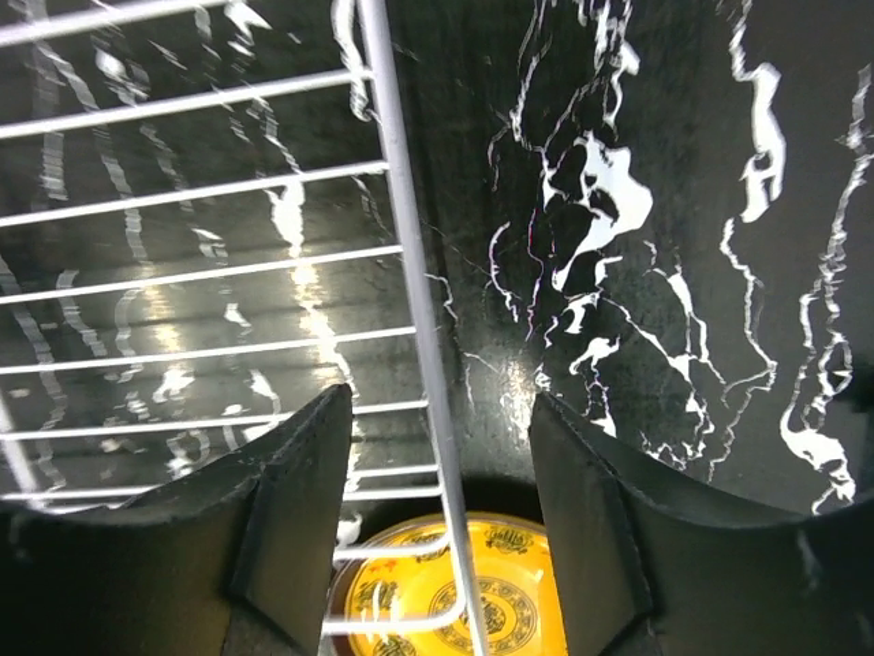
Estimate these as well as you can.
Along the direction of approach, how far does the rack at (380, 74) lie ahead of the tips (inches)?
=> 5 inches.
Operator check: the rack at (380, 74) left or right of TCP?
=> Left.
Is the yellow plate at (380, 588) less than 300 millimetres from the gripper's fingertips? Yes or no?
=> Yes.
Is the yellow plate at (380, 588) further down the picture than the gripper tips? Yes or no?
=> Yes.
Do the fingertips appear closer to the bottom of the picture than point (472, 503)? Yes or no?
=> No.
